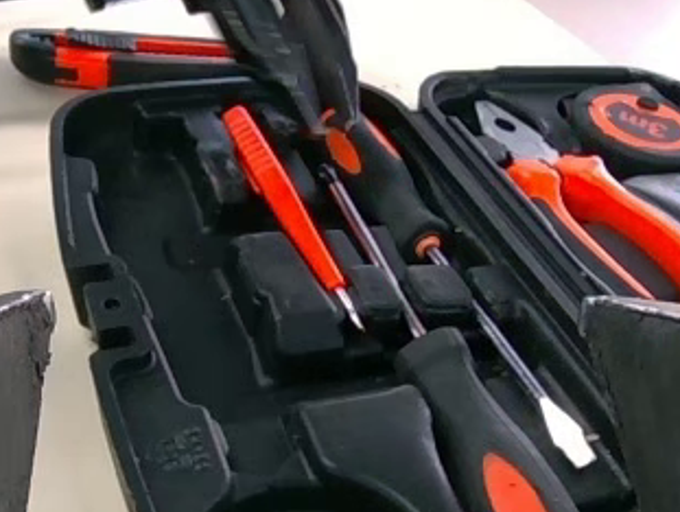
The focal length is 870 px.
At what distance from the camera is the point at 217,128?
1.045 feet

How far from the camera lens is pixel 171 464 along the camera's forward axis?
19.8 centimetres

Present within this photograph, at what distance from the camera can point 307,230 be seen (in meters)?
0.28

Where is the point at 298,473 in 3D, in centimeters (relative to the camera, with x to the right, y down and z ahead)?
(-1.0, 5.3, 20.9)

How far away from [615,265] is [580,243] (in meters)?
0.01

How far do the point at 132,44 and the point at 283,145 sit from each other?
9.4cm

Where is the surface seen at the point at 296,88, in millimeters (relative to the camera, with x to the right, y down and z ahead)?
(-17, -61, 318)

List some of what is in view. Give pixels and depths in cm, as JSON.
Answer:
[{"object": "slim orange tester screwdriver", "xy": [287, 202], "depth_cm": 28.5}]

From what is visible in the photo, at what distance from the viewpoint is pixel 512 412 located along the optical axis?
0.809ft

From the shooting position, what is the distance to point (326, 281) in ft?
0.87

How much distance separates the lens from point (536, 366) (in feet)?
0.87

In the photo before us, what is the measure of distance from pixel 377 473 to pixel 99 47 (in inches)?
9.33

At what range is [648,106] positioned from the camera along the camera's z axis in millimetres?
401

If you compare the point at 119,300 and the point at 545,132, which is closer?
the point at 119,300

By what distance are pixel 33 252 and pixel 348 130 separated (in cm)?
12.6

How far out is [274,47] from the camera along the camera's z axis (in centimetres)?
31.3

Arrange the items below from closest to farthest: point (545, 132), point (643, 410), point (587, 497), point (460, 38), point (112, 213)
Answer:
point (643, 410) < point (587, 497) < point (112, 213) < point (545, 132) < point (460, 38)

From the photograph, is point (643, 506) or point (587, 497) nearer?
point (643, 506)
